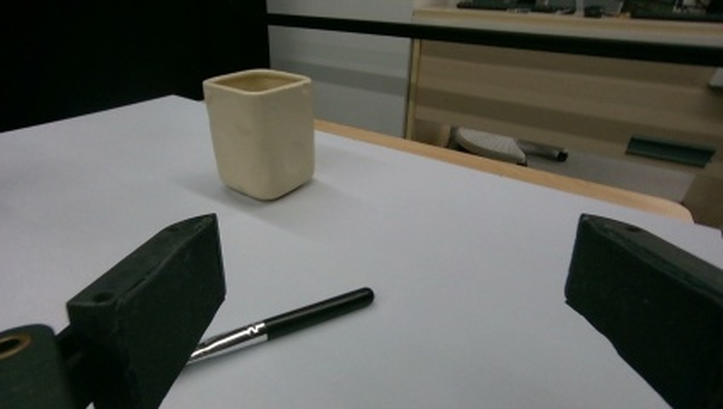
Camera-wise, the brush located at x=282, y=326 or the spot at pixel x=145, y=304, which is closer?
The spot at pixel x=145, y=304.

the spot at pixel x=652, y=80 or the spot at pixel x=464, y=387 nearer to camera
The spot at pixel x=464, y=387.

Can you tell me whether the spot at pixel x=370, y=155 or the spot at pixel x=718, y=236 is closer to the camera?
The spot at pixel x=718, y=236.

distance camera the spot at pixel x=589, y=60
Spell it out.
Forty-six inches.

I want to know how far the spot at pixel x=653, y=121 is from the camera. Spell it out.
Forty-five inches.

